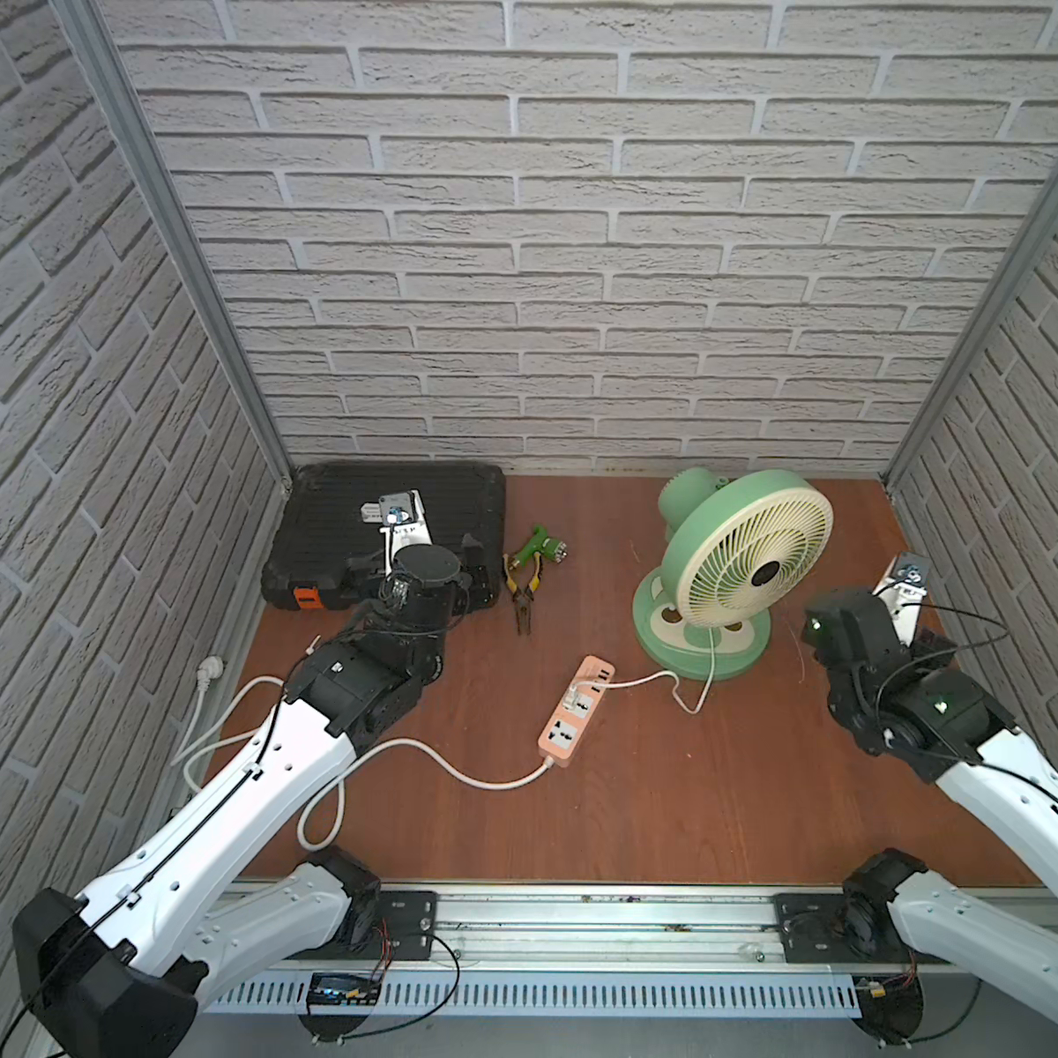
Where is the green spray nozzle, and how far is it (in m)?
(540, 540), 1.092 m
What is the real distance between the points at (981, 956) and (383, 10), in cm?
111.4
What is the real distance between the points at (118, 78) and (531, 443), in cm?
75.1
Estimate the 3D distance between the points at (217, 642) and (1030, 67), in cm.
136.7
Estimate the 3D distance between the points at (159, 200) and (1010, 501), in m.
1.27
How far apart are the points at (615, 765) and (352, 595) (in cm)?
47.4
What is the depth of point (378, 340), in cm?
104.4
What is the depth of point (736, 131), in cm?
80.6
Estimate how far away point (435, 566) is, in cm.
54.1
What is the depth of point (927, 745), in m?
0.50
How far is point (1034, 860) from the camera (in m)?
0.46
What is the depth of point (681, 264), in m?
0.94
